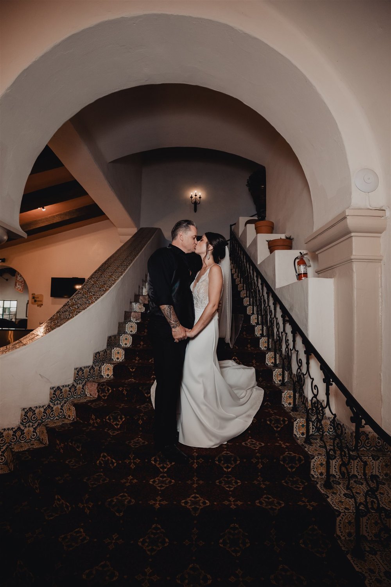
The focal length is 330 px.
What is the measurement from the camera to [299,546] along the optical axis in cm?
184

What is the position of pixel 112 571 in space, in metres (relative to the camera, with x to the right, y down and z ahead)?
(-0.42, 1.40, 1.66)

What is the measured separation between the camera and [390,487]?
2195 millimetres

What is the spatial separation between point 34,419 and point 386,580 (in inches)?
109

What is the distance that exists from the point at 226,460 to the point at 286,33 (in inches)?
132

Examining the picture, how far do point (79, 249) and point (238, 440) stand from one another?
7545mm

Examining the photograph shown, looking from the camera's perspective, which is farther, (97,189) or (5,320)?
(5,320)

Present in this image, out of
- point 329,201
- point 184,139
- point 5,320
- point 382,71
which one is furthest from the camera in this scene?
point 5,320

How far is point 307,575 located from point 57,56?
390 centimetres

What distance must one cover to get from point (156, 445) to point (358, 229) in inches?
88.5

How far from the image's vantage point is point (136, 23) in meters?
2.74

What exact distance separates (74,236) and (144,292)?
4122mm

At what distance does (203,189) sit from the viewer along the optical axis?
9086 mm

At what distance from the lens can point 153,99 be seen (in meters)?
4.69

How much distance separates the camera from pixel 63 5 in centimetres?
265

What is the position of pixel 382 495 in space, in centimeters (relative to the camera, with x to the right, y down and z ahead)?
(121, 130, 213)

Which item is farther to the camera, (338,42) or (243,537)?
(338,42)

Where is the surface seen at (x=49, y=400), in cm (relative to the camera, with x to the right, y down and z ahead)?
(-137, 101, 311)

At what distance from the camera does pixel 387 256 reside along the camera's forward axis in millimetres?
2547

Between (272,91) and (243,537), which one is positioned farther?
(272,91)

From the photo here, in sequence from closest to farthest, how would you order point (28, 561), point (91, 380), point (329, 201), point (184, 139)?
point (28, 561), point (329, 201), point (91, 380), point (184, 139)

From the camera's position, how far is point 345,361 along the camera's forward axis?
2729 mm

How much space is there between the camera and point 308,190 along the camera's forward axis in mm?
4160
